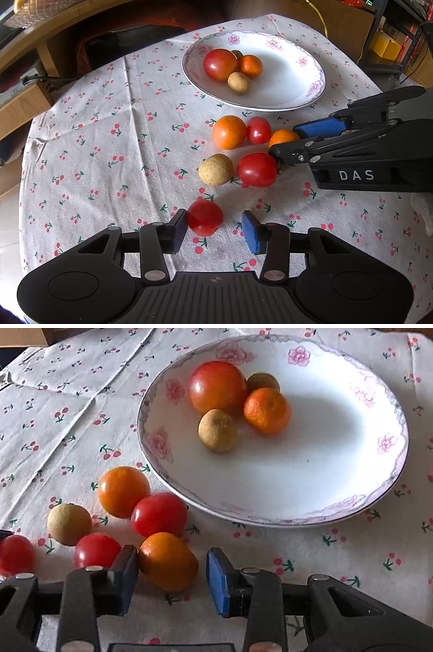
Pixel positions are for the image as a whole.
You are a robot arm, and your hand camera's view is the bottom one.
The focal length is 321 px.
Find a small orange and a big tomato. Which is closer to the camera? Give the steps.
Small orange: at (167, 560), depth ≈ 13.4 cm
Big tomato: at (217, 388), depth ≈ 20.7 cm
Compare the depths: 13.4 < 20.7
Closer to the camera: small orange
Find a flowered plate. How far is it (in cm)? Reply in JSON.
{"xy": [361, 483], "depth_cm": 16.6}
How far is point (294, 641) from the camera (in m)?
0.140
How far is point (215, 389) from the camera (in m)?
0.208
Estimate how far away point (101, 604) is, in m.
0.094
